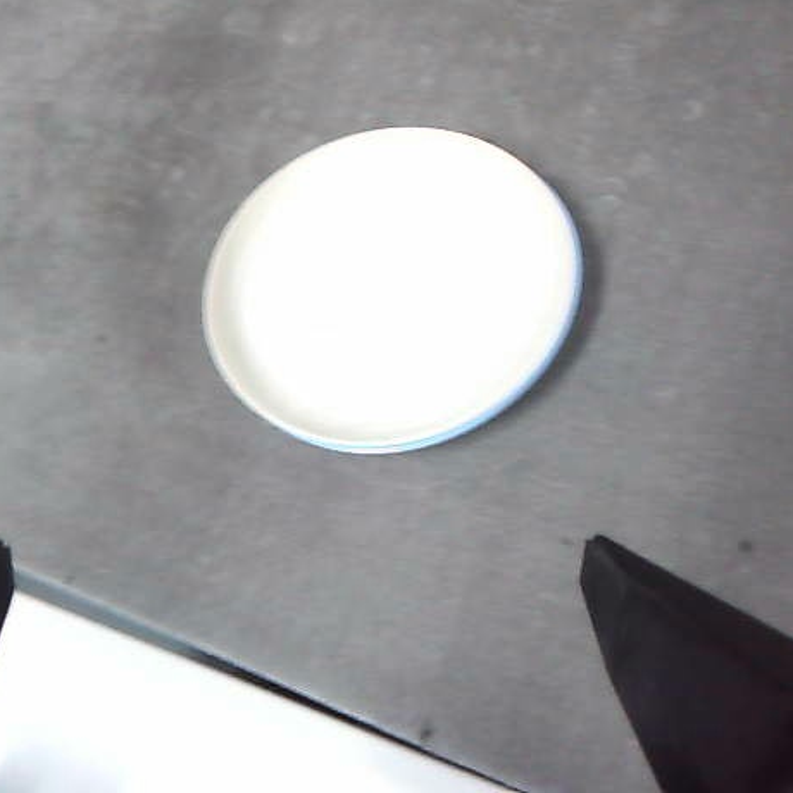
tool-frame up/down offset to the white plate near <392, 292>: 0.045 m down
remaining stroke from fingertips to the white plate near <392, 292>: 0.335 m
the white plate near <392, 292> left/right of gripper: right
